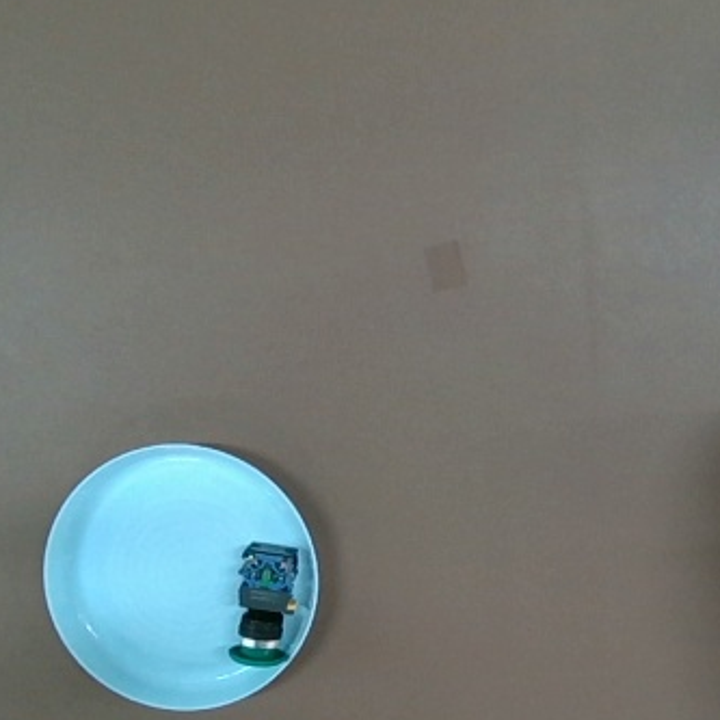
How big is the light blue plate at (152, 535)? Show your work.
Real size ≈ 18.5 cm
Edge pixels: (44, 577), (316, 577)
Size in the image = 316 - 44 = 272 px
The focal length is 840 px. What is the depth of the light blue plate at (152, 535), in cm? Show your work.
Distance = focal length × real size / size in the image = 840 × 18.5 / 272 = 57.1 cm
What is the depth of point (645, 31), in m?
0.54
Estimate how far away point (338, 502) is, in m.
0.58
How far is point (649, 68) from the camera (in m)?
0.54
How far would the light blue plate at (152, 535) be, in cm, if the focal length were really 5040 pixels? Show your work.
Distance = focal length × real size / size in the image = 5040 × 18.5 / 272 = 342.8 cm
